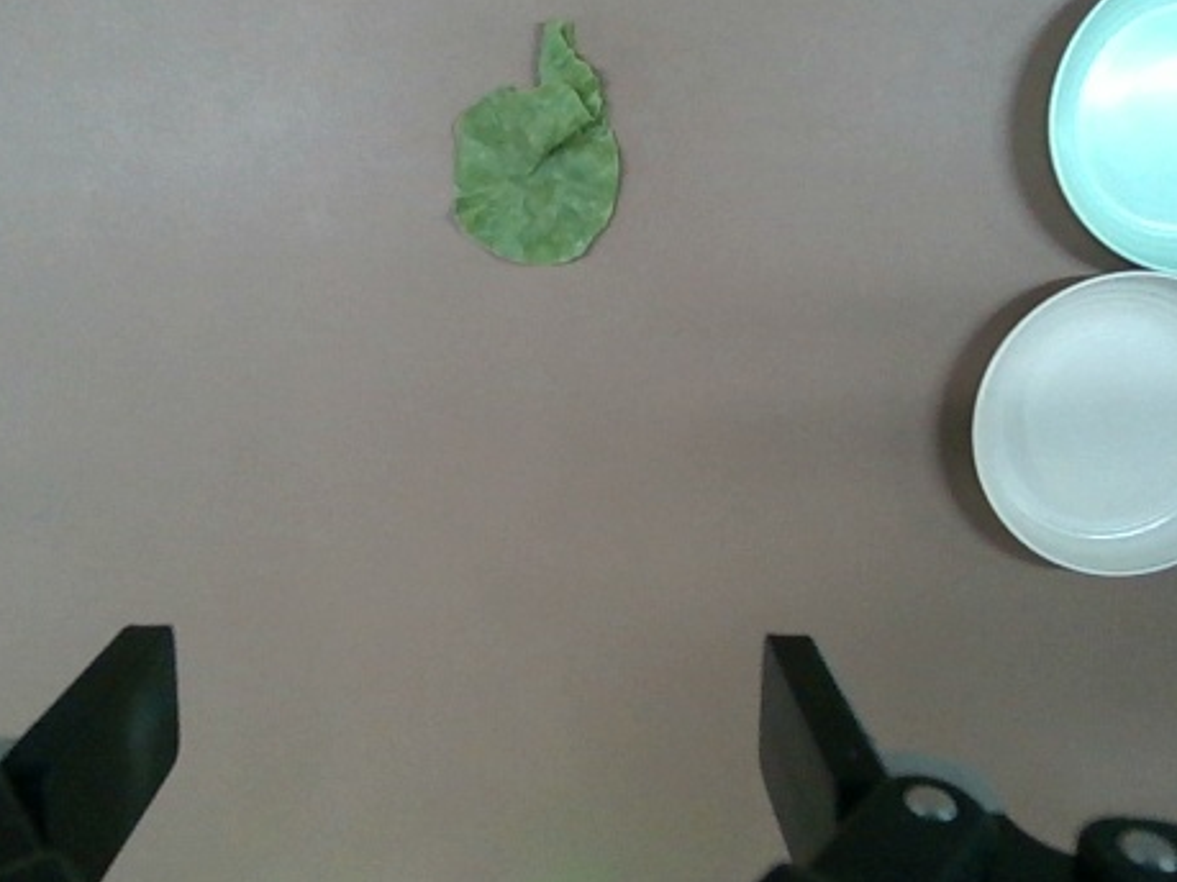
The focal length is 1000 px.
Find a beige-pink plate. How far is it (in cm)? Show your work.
Location: (1126, 421)
Edges: (1129, 273), (1129, 575)
Span in the image = 575 - 273 = 302 px
Real span ≈ 19.8 cm
Distance = focal length × real span / span in the image = 1000 × 19.8 / 302 = 65.6 cm
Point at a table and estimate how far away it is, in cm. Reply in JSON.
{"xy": [470, 708], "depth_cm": 67.8}
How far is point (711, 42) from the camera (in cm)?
62.0
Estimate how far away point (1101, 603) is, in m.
0.664
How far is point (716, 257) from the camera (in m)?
0.637
